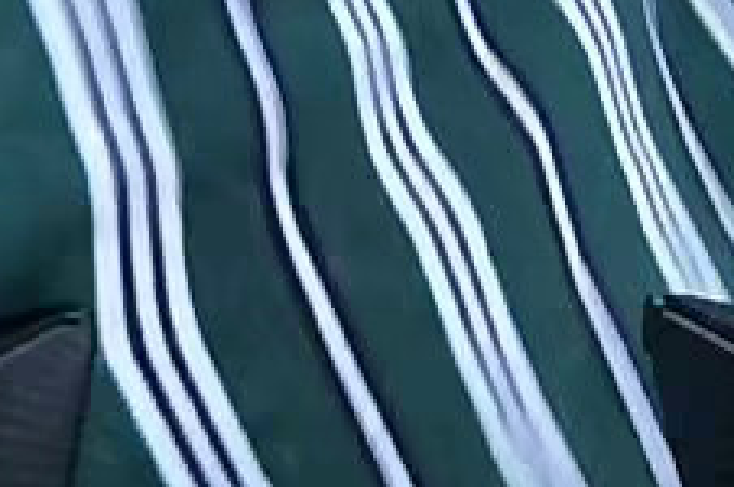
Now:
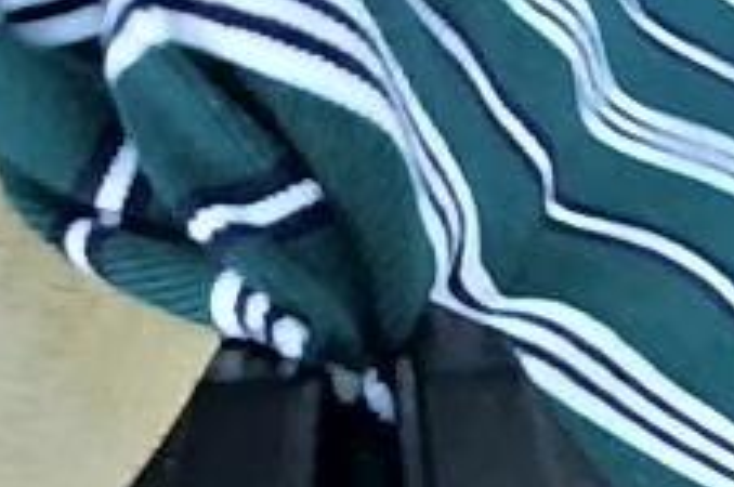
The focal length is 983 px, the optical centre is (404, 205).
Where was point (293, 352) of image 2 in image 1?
moved
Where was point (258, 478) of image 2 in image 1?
on the gripper
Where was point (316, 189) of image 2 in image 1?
moved
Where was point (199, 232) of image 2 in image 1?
moved
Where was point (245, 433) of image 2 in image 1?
on the gripper
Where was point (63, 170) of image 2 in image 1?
moved
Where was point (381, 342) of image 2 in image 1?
on the gripper
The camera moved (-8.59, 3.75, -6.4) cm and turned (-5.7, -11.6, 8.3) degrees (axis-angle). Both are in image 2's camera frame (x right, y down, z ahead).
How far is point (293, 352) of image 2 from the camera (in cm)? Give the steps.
In image 1: it moved, so can't triangulate
Estimated depth: about 7.8 cm
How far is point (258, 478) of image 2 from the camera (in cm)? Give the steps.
In image 1: it moves with the camera, so can't triangulate
Estimated depth: about 7.0 cm
